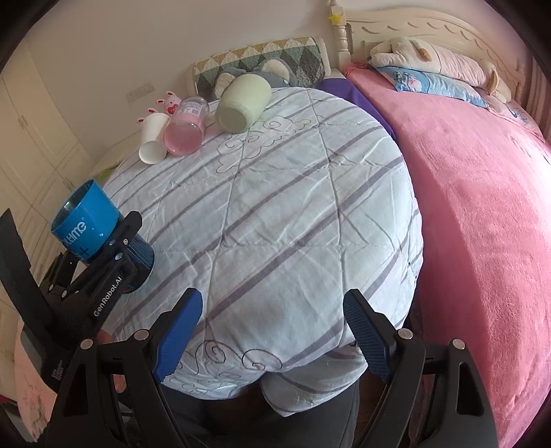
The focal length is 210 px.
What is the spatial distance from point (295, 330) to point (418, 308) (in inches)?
19.45

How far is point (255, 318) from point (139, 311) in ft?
0.402

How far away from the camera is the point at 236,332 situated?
0.147 m

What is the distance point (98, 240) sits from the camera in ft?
0.435

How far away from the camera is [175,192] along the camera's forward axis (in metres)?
0.263

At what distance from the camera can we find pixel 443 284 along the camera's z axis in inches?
13.38

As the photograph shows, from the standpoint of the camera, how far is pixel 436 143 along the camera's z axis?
422 millimetres

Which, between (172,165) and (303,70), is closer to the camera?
(172,165)

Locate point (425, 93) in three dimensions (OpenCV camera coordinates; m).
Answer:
(0.702, -0.650, 0.605)

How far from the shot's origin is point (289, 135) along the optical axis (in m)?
0.275

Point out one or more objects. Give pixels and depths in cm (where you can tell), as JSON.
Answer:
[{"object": "cup", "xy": [86, 224]}, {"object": "striped quilt", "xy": [275, 214], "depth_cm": 19.8}]

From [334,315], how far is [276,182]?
147mm

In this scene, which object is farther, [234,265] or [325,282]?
[234,265]

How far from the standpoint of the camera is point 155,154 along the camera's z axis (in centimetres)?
31.9

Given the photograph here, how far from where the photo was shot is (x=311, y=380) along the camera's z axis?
190 mm

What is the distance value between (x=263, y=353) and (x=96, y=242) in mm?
160

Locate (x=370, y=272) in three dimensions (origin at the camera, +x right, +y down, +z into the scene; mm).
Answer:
(78, 28, 153)

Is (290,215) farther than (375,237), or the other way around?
(290,215)
